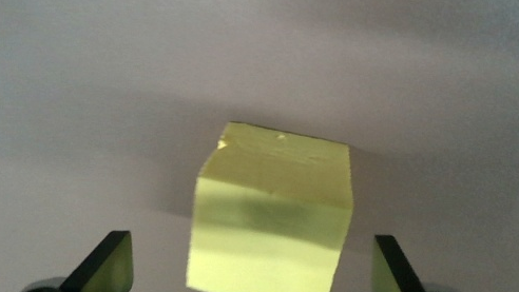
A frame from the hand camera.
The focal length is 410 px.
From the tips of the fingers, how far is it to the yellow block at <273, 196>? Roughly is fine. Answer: approximately 0.03 m
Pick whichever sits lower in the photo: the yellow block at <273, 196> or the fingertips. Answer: the fingertips
